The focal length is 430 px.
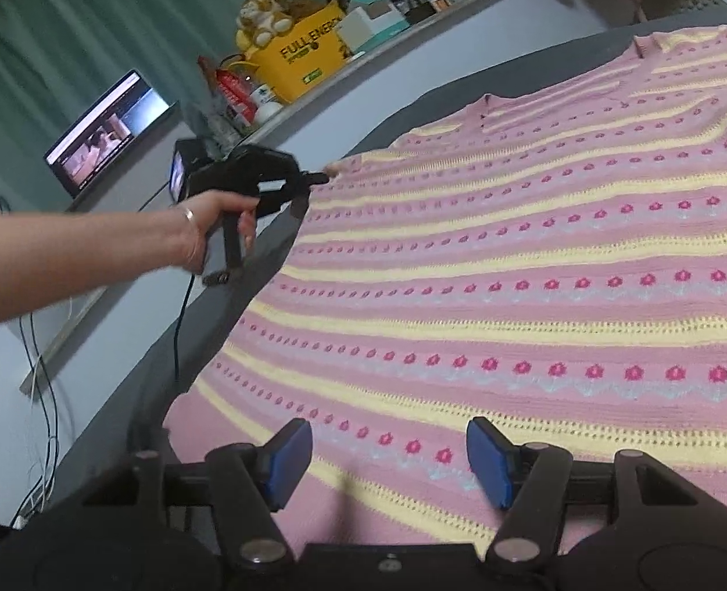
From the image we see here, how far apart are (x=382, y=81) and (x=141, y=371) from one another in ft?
2.502

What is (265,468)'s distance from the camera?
9.2 centimetres

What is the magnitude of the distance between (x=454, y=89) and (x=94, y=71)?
108.8 cm

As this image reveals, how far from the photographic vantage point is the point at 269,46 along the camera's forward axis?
42.62 inches

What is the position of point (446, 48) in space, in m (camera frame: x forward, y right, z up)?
(0.945, 0.195, 0.621)

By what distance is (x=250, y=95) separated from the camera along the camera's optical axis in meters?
1.154

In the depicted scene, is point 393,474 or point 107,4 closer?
point 393,474

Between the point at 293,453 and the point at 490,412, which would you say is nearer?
the point at 293,453

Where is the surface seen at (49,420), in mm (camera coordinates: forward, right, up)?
(636, -598, -220)

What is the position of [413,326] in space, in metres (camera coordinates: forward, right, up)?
(0.237, 0.027, -0.017)

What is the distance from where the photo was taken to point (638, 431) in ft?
0.372

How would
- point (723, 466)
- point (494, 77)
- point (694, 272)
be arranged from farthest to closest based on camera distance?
point (494, 77)
point (694, 272)
point (723, 466)

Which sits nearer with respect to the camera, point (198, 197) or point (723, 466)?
point (723, 466)

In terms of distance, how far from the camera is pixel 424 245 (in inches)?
12.03

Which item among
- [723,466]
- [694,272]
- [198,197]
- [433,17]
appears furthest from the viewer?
[433,17]

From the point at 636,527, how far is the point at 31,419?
89.5 cm

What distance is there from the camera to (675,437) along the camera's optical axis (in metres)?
0.102

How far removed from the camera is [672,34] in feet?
0.915

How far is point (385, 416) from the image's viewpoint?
0.650ft

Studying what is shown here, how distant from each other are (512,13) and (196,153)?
1077 millimetres

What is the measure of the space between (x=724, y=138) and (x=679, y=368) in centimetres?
15.4

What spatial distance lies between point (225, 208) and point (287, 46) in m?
0.915

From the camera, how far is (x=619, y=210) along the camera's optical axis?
0.192 m
